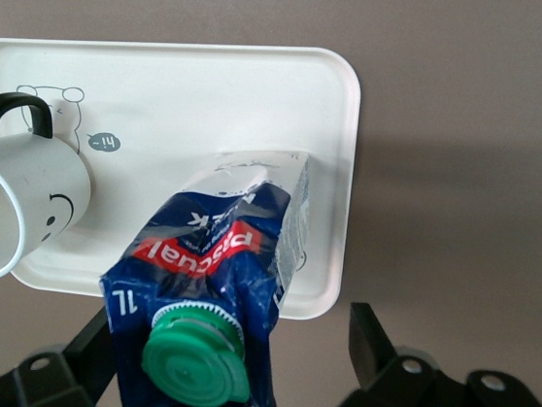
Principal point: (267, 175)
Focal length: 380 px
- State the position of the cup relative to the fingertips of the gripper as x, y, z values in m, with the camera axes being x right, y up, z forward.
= (-0.147, 0.050, 0.077)
